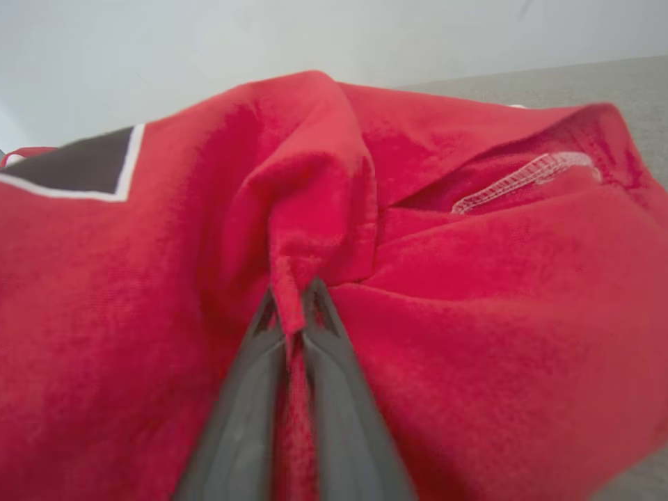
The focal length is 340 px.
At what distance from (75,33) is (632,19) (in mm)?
770

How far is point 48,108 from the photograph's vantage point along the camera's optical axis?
725 millimetres

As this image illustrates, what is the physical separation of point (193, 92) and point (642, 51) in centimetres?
58.4

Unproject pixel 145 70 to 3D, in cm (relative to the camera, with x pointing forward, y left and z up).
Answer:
(57.3, 32.1, 30.6)

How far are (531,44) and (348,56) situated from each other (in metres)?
0.204

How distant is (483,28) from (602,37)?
0.369 ft

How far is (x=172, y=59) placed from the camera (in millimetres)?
540

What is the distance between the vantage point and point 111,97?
0.641 m

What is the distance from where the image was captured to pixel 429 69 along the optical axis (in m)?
0.430

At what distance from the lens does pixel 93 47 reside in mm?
571

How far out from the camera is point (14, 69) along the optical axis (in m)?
0.674

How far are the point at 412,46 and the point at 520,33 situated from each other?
112mm

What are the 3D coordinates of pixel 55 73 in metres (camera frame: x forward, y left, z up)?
(0.640, 0.548, 0.351)

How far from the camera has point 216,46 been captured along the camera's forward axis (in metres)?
0.502

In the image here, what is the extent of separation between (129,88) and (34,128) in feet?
1.374

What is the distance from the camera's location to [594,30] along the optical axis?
1.159 ft

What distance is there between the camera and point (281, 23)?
0.451 metres

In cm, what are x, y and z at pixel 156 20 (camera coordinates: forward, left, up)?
(50.3, 26.3, 34.2)
